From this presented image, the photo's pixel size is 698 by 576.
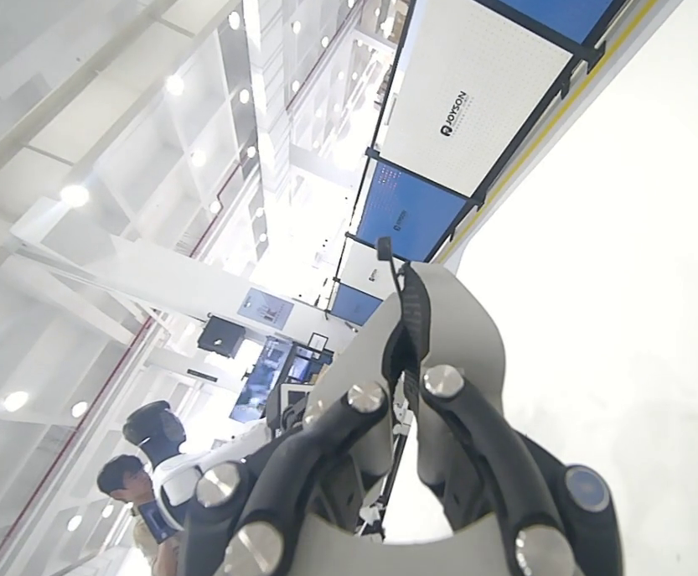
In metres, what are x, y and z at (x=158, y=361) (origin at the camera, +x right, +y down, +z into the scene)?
(-3.117, 1.260, 6.947)

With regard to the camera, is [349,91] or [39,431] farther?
[349,91]

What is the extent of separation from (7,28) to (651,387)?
276.39 inches

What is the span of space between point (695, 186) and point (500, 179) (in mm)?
2803

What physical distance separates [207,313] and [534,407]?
18.300 feet

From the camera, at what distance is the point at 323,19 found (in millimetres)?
7630

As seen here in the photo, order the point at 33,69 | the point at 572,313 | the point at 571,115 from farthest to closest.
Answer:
the point at 33,69 > the point at 571,115 > the point at 572,313

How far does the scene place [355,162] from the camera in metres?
7.370

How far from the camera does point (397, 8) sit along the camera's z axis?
24.516 ft

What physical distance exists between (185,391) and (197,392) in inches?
18.89

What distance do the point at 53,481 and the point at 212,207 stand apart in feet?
16.127

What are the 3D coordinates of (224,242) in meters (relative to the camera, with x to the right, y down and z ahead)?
(-2.228, -0.848, 7.600)

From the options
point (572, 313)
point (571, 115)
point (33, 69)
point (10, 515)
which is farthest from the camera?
point (10, 515)

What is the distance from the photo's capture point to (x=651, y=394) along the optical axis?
183mm

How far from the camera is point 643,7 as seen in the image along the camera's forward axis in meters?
1.525

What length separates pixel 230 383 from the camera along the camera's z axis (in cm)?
601.1

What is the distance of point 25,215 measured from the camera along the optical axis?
4.590 metres

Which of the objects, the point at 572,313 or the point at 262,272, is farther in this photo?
the point at 262,272

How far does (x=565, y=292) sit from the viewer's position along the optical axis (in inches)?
12.12

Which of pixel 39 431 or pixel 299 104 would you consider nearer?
pixel 39 431

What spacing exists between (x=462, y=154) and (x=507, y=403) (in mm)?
2760

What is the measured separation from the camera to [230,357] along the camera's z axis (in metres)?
5.644

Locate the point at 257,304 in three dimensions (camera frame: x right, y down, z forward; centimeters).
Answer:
(-119.0, 23.8, 556.6)
